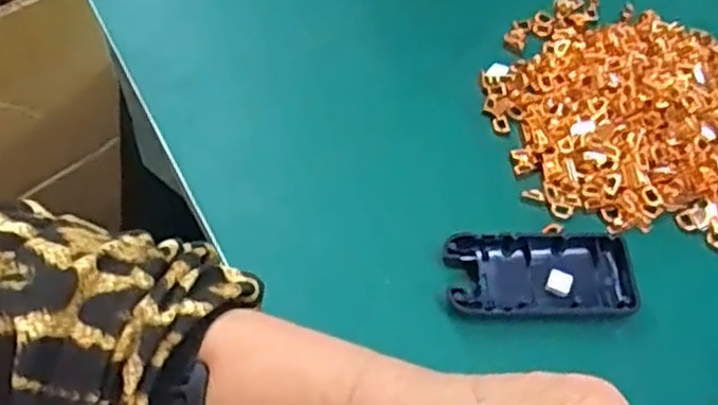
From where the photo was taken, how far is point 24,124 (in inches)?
16.80

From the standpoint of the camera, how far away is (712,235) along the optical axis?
0.403 meters

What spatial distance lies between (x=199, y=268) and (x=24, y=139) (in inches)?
8.19

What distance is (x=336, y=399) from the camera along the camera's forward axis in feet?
0.809

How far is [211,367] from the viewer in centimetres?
26.1

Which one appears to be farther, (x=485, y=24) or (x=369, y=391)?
(x=485, y=24)

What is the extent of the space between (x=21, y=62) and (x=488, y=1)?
0.934 ft

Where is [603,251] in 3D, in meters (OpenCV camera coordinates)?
(0.127, 0.026, 0.385)

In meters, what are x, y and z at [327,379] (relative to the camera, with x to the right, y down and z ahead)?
(-0.011, 0.060, 0.251)

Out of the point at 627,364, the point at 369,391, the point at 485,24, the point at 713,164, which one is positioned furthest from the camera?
the point at 485,24

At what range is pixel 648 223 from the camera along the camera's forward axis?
0.403 meters

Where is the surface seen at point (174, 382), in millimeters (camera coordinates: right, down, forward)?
(-65, 63, 259)

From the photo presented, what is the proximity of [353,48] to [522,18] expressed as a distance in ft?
0.372

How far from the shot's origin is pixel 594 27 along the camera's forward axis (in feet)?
1.563

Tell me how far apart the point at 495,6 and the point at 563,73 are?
7.1cm

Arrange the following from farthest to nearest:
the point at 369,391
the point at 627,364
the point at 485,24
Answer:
the point at 485,24
the point at 627,364
the point at 369,391

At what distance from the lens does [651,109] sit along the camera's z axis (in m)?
0.420

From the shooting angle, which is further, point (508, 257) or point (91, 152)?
point (91, 152)

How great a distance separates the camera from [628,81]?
42.6 cm

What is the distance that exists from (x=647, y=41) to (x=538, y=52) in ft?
0.208

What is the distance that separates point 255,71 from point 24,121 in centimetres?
13.6

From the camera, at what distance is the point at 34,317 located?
10.19 inches

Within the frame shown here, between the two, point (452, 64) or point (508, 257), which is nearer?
point (508, 257)
